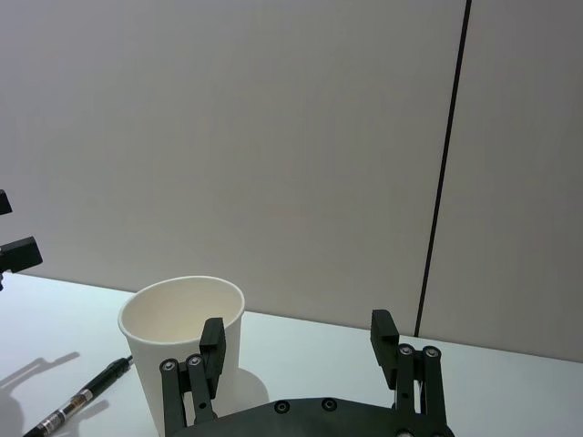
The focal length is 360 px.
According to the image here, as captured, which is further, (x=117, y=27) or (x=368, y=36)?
(x=117, y=27)

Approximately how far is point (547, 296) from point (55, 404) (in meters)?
0.486

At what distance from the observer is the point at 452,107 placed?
0.320 meters

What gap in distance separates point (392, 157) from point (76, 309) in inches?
16.99

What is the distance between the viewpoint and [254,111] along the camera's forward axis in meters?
0.369

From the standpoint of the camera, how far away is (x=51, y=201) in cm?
48.6

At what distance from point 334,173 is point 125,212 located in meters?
0.276

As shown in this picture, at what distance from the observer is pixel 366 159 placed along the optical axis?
1.165ft

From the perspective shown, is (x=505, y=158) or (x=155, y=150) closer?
(x=505, y=158)

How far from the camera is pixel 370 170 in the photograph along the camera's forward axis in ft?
1.174

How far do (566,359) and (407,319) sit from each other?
16.2 centimetres

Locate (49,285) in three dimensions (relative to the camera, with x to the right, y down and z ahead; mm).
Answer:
(-341, 95, 506)

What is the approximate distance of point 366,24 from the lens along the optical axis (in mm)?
315

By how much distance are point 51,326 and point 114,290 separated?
0.289 feet

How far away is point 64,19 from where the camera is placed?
38.9 centimetres

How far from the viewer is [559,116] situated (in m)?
0.299

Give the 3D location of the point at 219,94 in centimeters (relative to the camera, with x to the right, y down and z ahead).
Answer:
(-7.2, -13.0, 37.2)

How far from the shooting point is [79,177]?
459 millimetres

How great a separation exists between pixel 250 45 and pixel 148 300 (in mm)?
254

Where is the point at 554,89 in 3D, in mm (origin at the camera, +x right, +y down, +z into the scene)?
(219, -107, 294)

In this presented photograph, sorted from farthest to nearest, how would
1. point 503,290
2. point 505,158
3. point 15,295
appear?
1. point 15,295
2. point 503,290
3. point 505,158

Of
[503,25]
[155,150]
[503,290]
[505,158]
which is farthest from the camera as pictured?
[155,150]

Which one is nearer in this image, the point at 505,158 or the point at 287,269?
the point at 505,158
